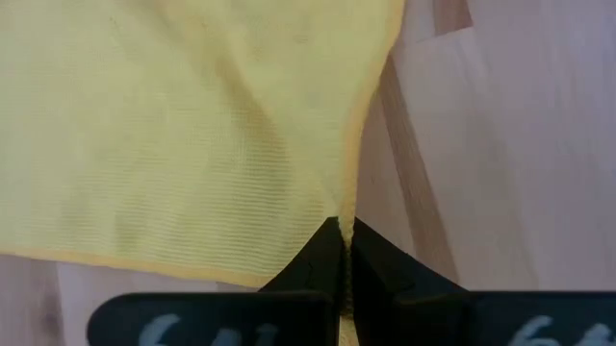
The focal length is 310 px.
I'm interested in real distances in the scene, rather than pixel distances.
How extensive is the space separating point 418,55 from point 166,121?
0.118 metres

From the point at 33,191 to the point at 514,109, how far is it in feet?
0.751

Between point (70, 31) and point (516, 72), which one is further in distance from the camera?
point (70, 31)

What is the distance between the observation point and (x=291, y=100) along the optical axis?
5.36 inches

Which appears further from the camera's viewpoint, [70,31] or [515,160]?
[70,31]

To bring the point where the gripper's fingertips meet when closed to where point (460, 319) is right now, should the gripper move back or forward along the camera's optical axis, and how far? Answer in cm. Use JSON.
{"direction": "back", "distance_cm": 7.3}

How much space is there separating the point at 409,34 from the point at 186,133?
110 millimetres

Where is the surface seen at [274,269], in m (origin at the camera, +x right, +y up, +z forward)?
(-0.015, -0.039, 0.129)

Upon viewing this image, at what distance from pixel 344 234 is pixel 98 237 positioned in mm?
126

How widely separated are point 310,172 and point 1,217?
163 millimetres

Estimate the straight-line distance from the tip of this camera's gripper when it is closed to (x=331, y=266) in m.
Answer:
0.041

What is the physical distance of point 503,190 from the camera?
0.410 feet

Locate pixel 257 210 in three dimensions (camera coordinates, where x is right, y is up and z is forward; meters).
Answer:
(-0.023, -0.014, 0.133)

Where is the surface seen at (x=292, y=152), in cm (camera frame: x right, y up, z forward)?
(-0.8, 1.0, 13.3)

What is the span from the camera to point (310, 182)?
0.425ft

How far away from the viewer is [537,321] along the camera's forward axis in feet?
0.115

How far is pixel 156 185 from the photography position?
0.474 feet

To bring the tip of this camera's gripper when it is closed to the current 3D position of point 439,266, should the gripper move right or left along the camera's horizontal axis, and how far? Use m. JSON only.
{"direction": "right", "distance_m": 0.043}

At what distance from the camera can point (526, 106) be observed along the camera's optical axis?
0.125m

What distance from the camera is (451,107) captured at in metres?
0.130

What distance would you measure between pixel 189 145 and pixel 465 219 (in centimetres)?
12.4

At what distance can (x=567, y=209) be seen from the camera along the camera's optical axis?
0.120 metres

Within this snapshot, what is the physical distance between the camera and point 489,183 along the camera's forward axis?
0.126 meters

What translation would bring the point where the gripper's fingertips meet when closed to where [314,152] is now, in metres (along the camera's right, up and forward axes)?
(-0.009, 0.029, 0.022)
